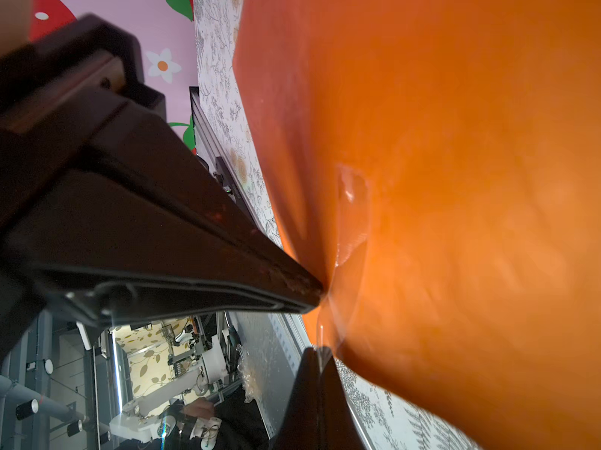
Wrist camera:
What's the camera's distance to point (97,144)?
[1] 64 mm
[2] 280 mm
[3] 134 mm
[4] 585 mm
[1] 64 mm
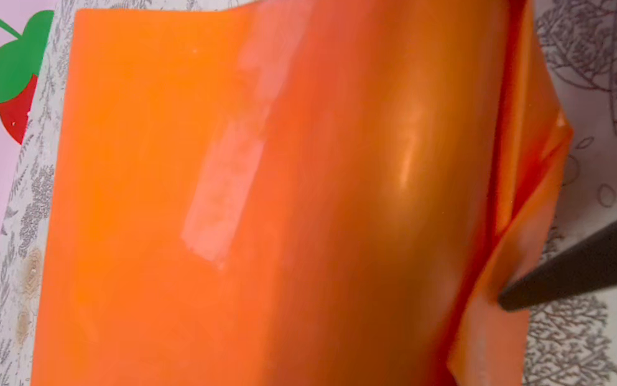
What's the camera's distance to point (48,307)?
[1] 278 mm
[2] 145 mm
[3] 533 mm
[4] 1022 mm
[2] 145 mm
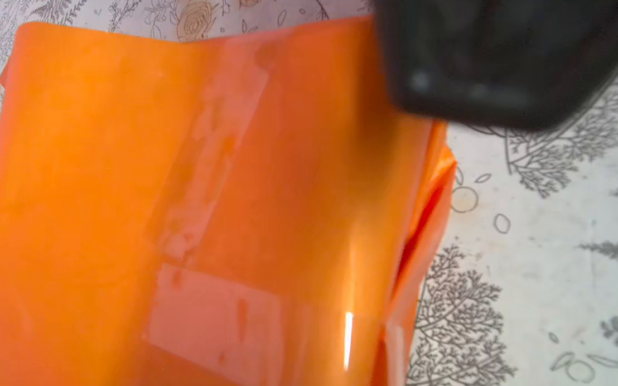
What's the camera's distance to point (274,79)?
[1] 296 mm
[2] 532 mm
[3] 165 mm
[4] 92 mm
[4] 92 mm
